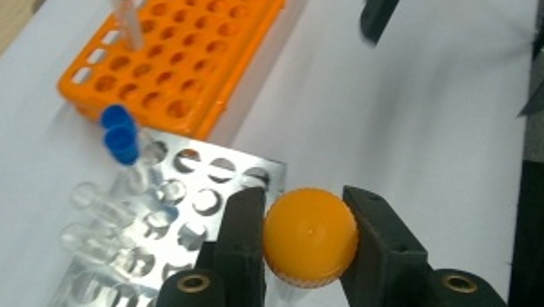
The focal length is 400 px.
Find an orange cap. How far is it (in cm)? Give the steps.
Location: (310, 226)
Endpoints: (310, 189), (310, 287)
Size in the image = 287 - 189 = 98 px
Physical size ≈ 2.2 cm
Depth = focal length * physical size / size in the image = 400 * 2.2 / 98 = 9.0 cm
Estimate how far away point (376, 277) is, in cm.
7.7
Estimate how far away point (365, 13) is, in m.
0.211
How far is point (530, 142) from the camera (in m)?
1.070
